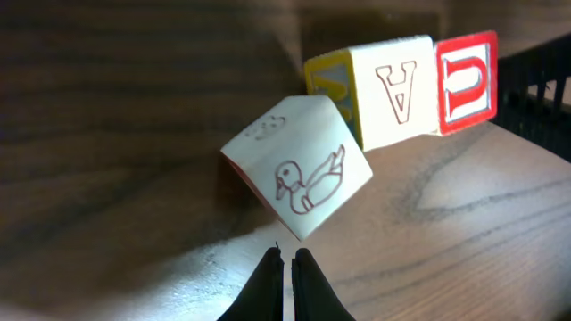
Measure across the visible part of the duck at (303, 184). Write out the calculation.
Physical span ≈ 2.0 cm
Edges: (276, 193), (343, 173)
Span in pixels = sqrt((343 - 276)^2 + (193 - 173)^2) = 70 px
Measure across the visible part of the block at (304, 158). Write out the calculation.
Physical span ≈ 3.0 cm
Edges: (258, 196), (345, 125)
Span in pixels = sqrt((345 - 258)^2 + (196 - 125)^2) = 112 px
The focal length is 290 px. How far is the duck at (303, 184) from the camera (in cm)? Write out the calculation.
Distance from the camera = focal length * physical span / span in pixels = 290 * 2.0 / 70 = 8.3 cm
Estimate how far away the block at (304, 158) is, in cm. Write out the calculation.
Distance from the camera = focal length * physical span / span in pixels = 290 * 3.0 / 112 = 7.8 cm
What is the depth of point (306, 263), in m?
0.08
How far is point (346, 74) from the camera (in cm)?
8.1
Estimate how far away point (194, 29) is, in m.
0.09
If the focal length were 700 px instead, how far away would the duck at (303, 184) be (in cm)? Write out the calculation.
Distance from the camera = focal length * physical span / span in pixels = 700 * 2.0 / 70 = 20.0 cm
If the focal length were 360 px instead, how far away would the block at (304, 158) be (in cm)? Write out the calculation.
Distance from the camera = focal length * physical span / span in pixels = 360 * 3.0 / 112 = 9.6 cm
